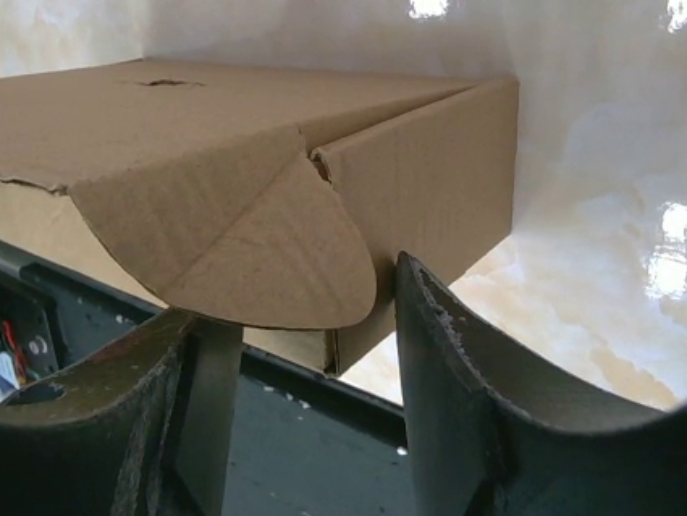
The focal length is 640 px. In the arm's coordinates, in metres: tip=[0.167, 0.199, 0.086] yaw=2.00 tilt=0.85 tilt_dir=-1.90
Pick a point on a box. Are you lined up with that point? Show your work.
Box: pixel (257, 198)
Going straight down, the gripper lands at: (475, 186)
Gap right in the picture ≈ 0.007 m (measured parallel to the ground, though from here the point appears left of the landing spot)
Gap up in the picture ≈ 0.028 m
Picture right, in the arm's axes = (cos(yaw), sin(yaw)) = (cos(2.00), sin(2.00)) = (-0.416, 0.909)
Picture up, in the arm's axes = (-sin(yaw), cos(yaw)) = (-0.909, -0.416)
Move = gap right × picture right + gap up × picture up = 0.007 × (-0.416, 0.909) + 0.028 × (-0.909, -0.416) = (-0.028, -0.005) m
Target = tip + move = (0.167, 0.199) + (-0.028, -0.005) = (0.139, 0.194) m
Length of the move = √((-0.028)² + (-0.005)²) = 0.028 m
Lined up (within 0.02 m)? 0.028 ≥ 0.02, so no
